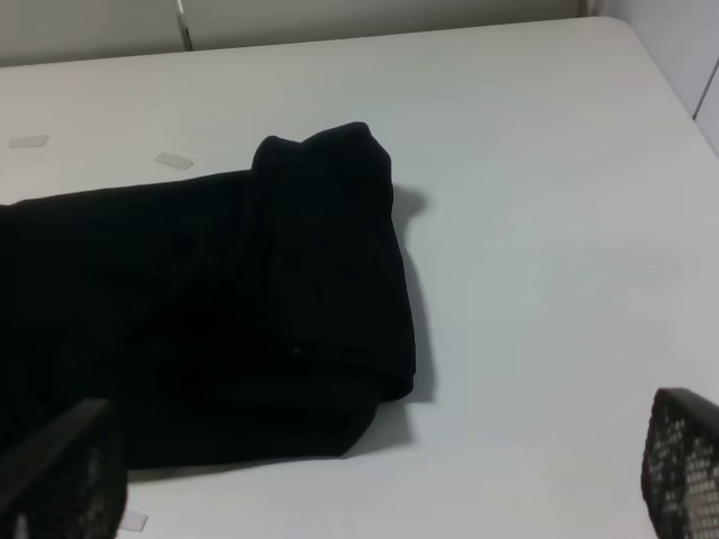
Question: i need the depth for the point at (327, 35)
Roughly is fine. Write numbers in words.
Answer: seventy-one centimetres

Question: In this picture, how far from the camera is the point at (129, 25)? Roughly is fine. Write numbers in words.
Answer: sixty-eight centimetres

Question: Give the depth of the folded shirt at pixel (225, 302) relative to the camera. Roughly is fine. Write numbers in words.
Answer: forty-four centimetres

